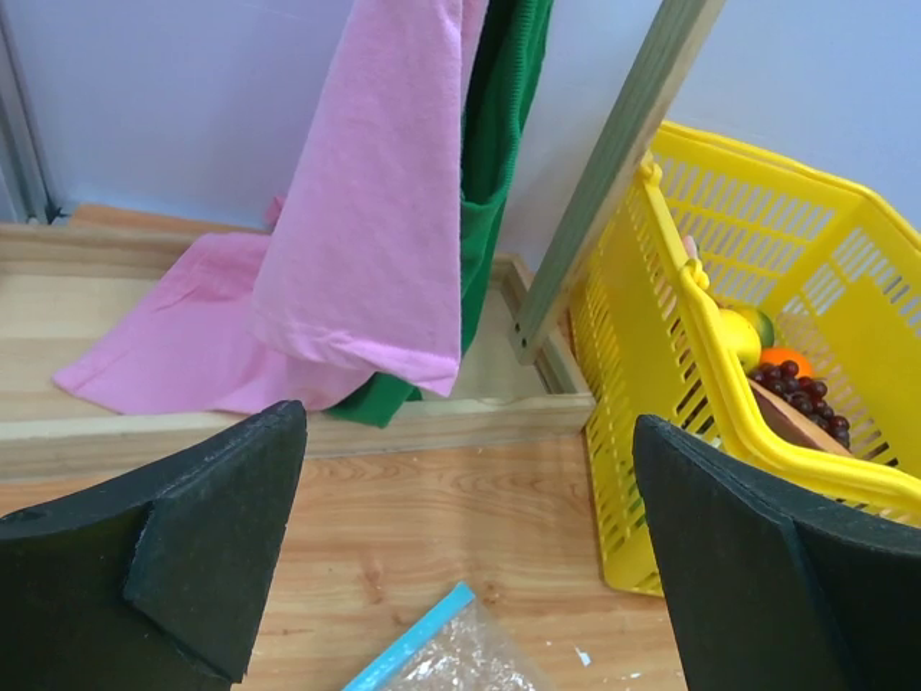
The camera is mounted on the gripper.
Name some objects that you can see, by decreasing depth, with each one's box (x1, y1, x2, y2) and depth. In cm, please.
yellow plastic basket: [573, 124, 921, 595], 63.5 cm
orange fruit: [760, 347, 815, 377], 62.3 cm
yellow lemon: [720, 308, 761, 373], 59.7 cm
wooden rack: [0, 0, 724, 481], 51.3 cm
clear plastic zip bag: [344, 584, 555, 691], 40.0 cm
pink cloth: [55, 0, 486, 415], 26.7 cm
green cloth: [328, 0, 553, 428], 23.8 cm

